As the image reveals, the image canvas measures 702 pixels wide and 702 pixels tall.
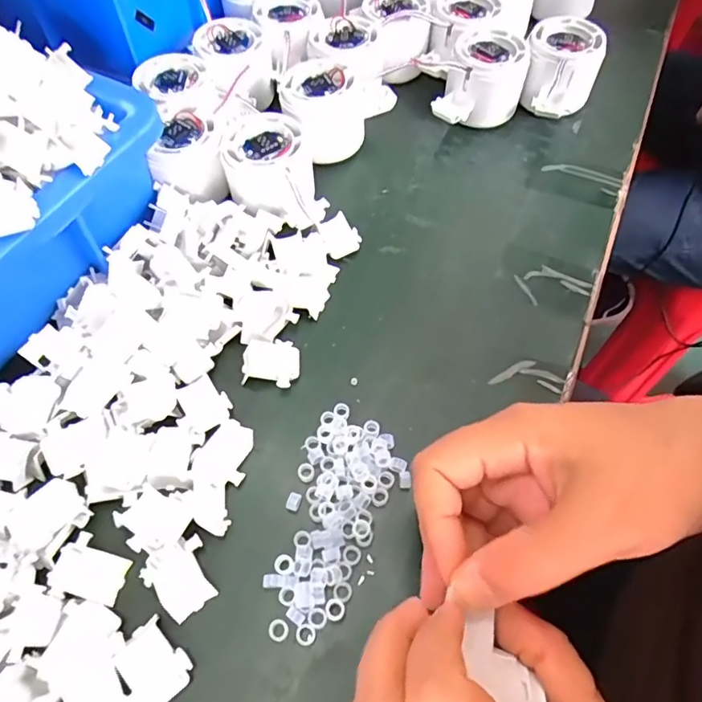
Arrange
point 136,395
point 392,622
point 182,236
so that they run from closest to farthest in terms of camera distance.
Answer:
point 392,622 → point 136,395 → point 182,236

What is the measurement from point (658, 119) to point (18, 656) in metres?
0.829

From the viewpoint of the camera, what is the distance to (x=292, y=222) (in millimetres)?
346

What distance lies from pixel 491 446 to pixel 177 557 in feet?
0.522

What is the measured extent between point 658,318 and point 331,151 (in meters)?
0.647

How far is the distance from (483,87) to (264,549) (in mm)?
351

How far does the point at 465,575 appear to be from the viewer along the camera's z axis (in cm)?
19.9

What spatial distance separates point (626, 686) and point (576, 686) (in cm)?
14.8

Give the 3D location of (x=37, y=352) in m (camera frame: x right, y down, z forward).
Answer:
(-0.171, 0.001, 0.288)

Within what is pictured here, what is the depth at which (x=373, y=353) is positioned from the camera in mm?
319

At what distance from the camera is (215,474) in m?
0.277

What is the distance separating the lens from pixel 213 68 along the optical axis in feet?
1.249

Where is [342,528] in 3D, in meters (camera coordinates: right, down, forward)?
(-0.004, 0.088, 0.262)

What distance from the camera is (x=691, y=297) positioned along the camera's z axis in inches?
30.33

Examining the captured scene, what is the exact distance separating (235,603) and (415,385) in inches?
5.78

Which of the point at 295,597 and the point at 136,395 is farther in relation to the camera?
the point at 136,395

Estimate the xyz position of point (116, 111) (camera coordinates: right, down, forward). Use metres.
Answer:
(-0.135, -0.138, 0.304)

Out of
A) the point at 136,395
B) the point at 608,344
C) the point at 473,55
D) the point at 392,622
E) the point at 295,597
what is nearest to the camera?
the point at 392,622

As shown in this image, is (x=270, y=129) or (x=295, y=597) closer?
(x=295, y=597)

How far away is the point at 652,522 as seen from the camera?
7.28 inches

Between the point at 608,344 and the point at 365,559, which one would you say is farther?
the point at 608,344

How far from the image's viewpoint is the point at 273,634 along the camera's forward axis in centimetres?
24.1

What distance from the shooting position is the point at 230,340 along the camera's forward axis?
1.037ft
